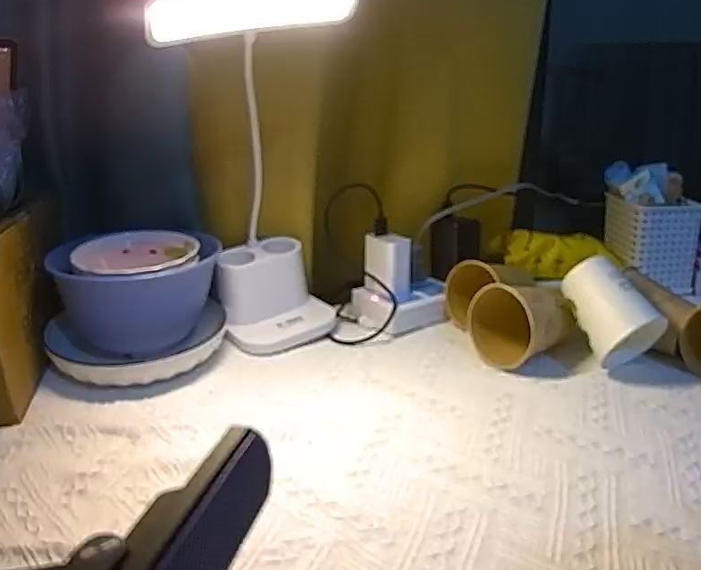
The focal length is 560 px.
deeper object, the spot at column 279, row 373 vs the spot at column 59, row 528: spot at column 279, row 373
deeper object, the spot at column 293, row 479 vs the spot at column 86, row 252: spot at column 86, row 252
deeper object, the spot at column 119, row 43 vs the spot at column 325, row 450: spot at column 119, row 43
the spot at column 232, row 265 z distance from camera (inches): 20.0
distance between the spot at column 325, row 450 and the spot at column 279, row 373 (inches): 4.5
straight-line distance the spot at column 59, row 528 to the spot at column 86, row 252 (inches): 10.4
